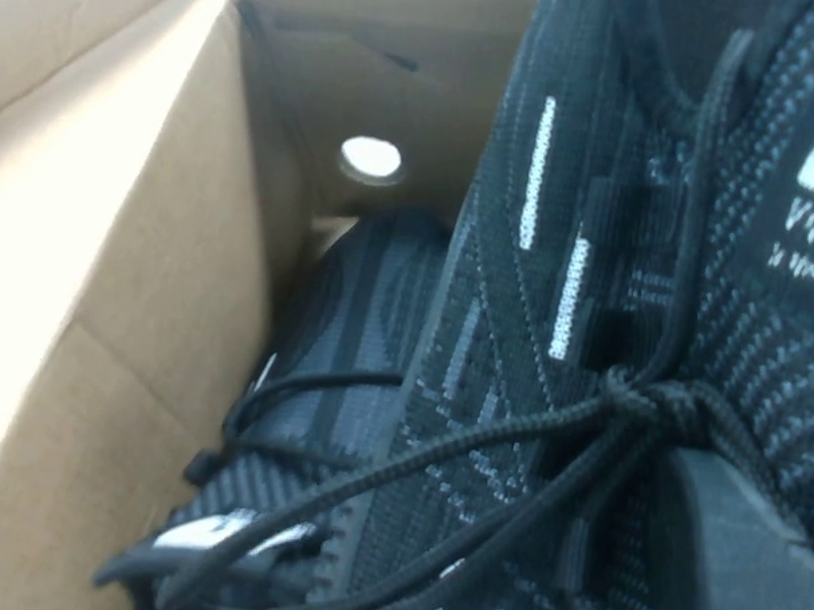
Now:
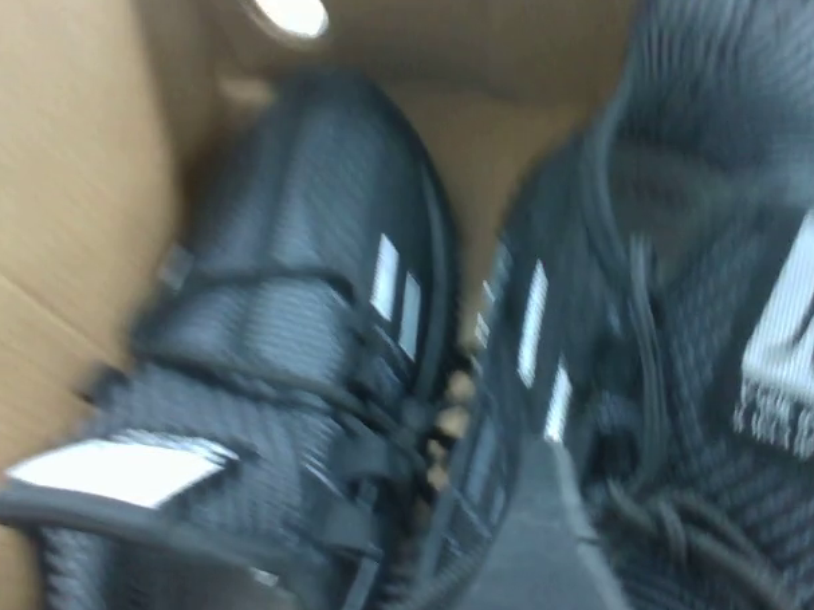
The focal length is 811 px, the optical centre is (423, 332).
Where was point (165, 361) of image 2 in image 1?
[262, 450]
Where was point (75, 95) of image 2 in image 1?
[201, 230]
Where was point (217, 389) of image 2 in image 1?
[305, 476]
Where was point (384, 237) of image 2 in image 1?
hidden
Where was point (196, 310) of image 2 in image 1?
[288, 409]
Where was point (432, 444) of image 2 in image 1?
hidden
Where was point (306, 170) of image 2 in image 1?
[383, 294]
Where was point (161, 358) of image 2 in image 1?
[258, 448]
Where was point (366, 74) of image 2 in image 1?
[434, 214]
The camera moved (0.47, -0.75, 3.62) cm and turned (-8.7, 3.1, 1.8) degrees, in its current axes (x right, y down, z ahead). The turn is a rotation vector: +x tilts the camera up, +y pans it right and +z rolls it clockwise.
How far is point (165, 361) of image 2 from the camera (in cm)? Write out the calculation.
Same point in image 1: (262, 450)
Lens distortion: small
Without the rotation = (262, 450) rotated by (8.7, -3.1, -1.8) degrees = (220, 332)
Parallax in x = 220 - 165 = 55 px
Pixels from centre = 220 - 423 = -203 px
Depth = (focal length * move right - pixels from centre * move ahead) / parallax = (811 * 0.47 - (-203) * 3.62) / 55 = (381.17 - (-734.86)) / 55 = 1116.03 / 55 = 20.3 cm
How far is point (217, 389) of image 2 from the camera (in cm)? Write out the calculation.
Same point in image 1: (305, 476)
Lens distortion: small
Without the rotation = (305, 476) rotated by (8.7, -3.1, -1.8) degrees = (265, 356)
Parallax in x = 265 - 217 = 48 px
Pixels from centre = 265 - 423 = -158 px
Depth = (focal length * move right - pixels from centre * move ahead) / parallax = (811 * 0.47 - (-158) * 3.62) / 48 = (381.17 - (-571.96)) / 48 = 953.13 / 48 = 19.9 cm
